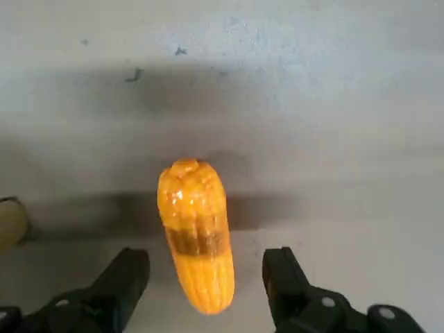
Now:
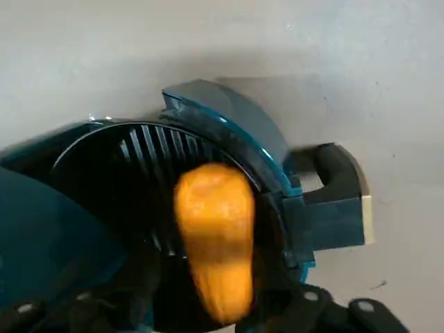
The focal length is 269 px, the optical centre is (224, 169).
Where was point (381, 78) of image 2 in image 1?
[37, 117]
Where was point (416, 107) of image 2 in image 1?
[90, 151]
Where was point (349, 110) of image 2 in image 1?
[13, 156]
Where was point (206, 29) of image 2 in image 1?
out of view
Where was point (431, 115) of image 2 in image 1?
[111, 160]
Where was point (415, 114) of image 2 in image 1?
[92, 159]
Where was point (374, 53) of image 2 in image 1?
[14, 85]
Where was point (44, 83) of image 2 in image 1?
out of view
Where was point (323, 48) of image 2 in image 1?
out of view
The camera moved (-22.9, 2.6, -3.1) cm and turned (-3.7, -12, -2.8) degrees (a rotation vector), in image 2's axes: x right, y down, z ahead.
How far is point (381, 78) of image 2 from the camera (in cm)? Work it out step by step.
In image 1: (37, 117)
Lens distortion: small
Without the rotation = (37, 117) rotated by (3.7, 12, 2.8) degrees = (112, 98)
Shift in x = 112 - 381 = -269 px
Pixels from centre = 112 - 224 = -112 px
Depth = (focal length * move right - pixels from centre * move ahead) / shift = (269 * (-22.9) - (-112) * (-3.1)) / (-269) = (-6160.1 - 347.2) / (-269) = -6507.3 / (-269) = 24.2 cm
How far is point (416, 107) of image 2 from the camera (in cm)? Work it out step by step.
In image 1: (90, 151)
Lens distortion: small
Without the rotation = (90, 151) rotated by (3.7, 12, 2.8) degrees = (155, 131)
Shift in x = 155 - 416 = -261 px
Pixels from centre = 155 - 224 = -69 px
Depth = (focal length * move right - pixels from centre * move ahead) / shift = (269 * (-22.9) - (-69) * (-3.1)) / (-261) = (-6160.1 - 213.9) / (-261) = -6374 / (-261) = 24.4 cm
